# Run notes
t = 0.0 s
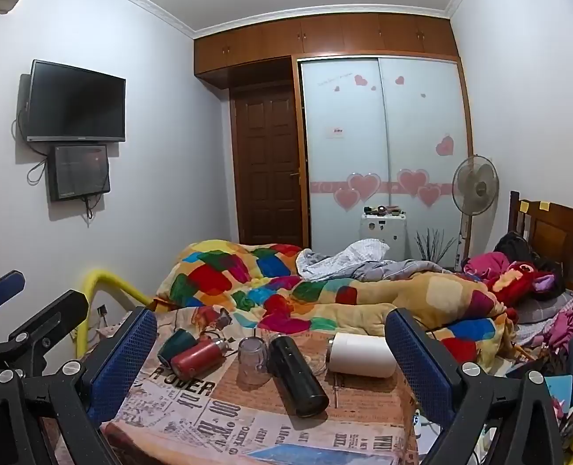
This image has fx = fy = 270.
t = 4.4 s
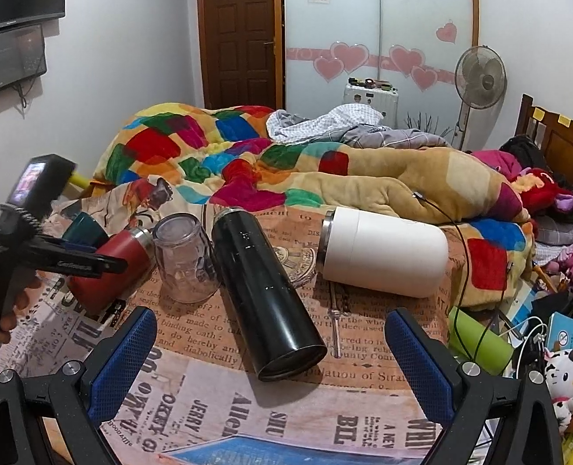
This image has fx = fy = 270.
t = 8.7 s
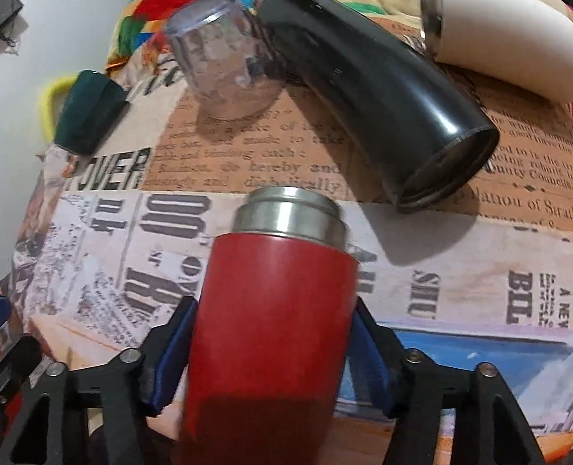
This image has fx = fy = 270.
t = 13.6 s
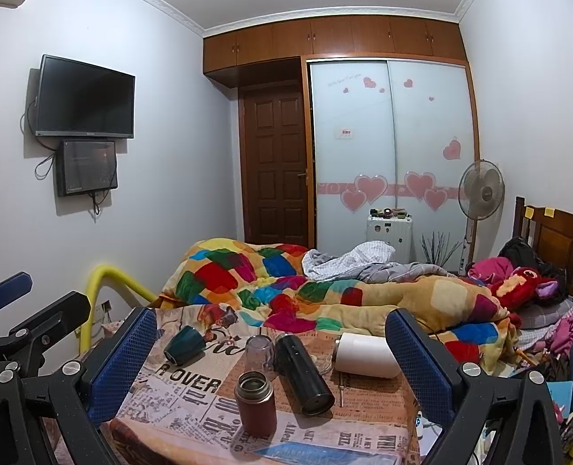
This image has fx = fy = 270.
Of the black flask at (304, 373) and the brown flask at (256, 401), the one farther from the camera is the black flask.
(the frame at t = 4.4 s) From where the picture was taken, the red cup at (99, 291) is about 0.25 metres away.
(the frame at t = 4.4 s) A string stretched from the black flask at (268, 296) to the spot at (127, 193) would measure 0.53 metres.
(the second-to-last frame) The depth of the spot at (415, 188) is 0.12 metres.
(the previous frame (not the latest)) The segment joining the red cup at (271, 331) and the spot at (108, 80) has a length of 0.30 metres.
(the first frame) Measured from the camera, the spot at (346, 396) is 0.44 metres away.
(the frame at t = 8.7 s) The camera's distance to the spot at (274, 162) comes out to 0.17 metres.
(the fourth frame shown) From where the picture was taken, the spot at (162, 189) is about 1.93 metres away.
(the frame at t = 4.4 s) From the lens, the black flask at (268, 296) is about 0.23 metres away.
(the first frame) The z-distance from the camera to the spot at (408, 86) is 1.95 metres.
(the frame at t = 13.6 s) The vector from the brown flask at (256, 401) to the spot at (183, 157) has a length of 2.22 metres.
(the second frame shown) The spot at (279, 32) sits 1.61 metres from the camera.
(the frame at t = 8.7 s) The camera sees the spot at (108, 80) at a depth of 0.21 metres.
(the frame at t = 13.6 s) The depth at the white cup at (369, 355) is 0.47 metres.
